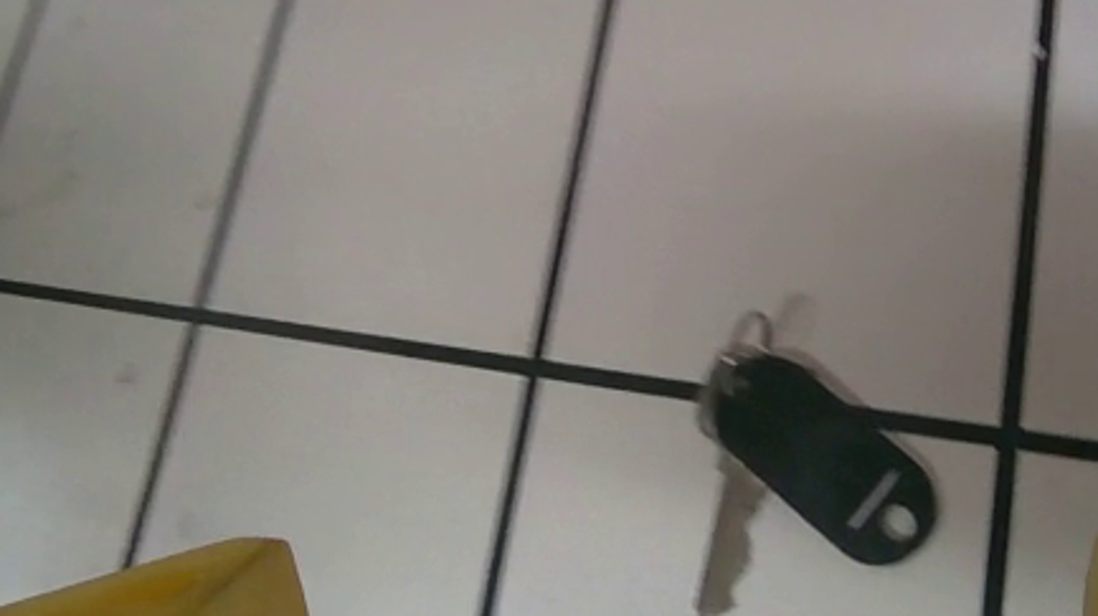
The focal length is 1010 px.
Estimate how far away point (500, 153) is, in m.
0.24
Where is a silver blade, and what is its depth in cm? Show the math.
Pixel: (729, 556)
Edge pixels: (719, 614), (743, 467)
Size in pixels = √((743 - 719)² + (614 - 467)²) = 149 px
Physical size ≈ 2.8 cm
Distance = focal length × physical size / size in pixels = 1010 × 2.8 / 149 = 19.0 cm
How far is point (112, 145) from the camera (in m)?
0.28
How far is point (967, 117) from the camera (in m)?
0.20
